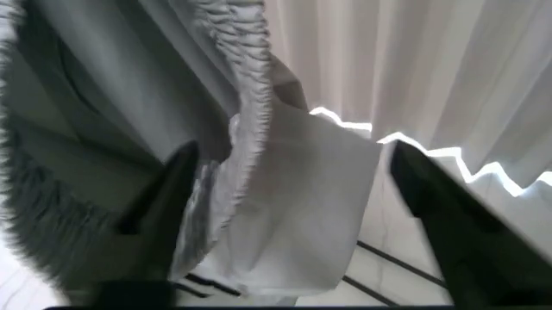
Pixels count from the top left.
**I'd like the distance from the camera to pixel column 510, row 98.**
34.5 in

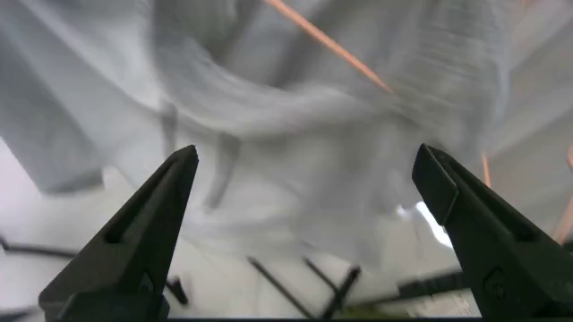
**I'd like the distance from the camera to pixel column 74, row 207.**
40.7 in

